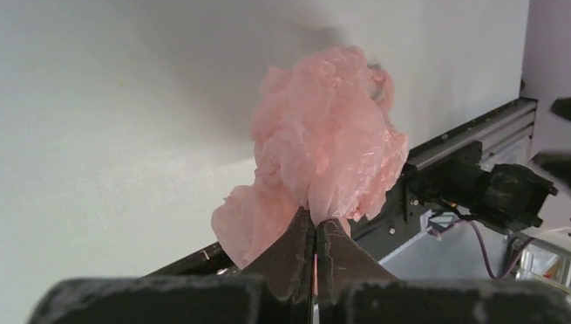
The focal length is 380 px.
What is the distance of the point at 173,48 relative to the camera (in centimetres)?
30.7

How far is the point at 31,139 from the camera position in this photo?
0.272 meters

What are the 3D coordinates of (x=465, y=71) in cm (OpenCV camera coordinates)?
(27.3, -13.7, 54.2)

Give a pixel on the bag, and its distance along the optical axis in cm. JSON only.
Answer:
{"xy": [323, 141], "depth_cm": 14.3}

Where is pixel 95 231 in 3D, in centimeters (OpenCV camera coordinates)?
(-15.1, 5.6, 31.3)

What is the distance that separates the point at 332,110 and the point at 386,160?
0.096 feet

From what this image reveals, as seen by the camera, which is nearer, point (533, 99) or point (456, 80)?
point (456, 80)

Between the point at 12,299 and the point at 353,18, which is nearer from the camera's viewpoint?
the point at 12,299

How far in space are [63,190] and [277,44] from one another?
0.706 ft

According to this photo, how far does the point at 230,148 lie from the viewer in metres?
0.359

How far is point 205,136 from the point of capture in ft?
1.121

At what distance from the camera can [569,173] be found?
0.242m

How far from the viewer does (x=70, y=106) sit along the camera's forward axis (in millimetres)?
280

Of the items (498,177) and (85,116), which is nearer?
(85,116)

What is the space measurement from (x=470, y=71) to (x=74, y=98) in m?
0.517

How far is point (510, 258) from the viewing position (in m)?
0.833

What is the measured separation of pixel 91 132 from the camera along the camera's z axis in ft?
0.956

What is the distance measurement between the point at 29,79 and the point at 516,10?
2.168 feet
